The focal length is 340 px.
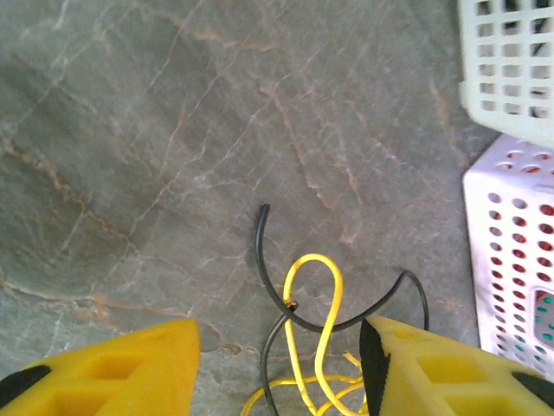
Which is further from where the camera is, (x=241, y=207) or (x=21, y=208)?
(x=241, y=207)

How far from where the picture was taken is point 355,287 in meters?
0.199

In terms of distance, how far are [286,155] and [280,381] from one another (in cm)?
11.8

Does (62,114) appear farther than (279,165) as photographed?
No

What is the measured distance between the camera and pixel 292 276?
164mm

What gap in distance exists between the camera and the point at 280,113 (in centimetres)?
13.9

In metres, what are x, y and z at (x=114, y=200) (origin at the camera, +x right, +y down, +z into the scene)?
(-0.052, -0.003, 0.110)

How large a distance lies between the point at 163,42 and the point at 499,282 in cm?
28.7

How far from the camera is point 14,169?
93 millimetres

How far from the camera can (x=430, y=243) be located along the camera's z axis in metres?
0.238

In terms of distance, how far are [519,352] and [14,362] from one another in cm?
36.4

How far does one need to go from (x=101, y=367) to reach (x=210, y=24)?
0.107 metres

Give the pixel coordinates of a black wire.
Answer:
(260,261)

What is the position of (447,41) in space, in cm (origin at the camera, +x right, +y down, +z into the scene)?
(10.0, -9.6, 19.3)

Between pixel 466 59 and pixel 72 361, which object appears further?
pixel 466 59

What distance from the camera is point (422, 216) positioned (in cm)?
22.3

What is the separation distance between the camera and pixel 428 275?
24.8cm

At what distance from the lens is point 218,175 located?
0.427 feet
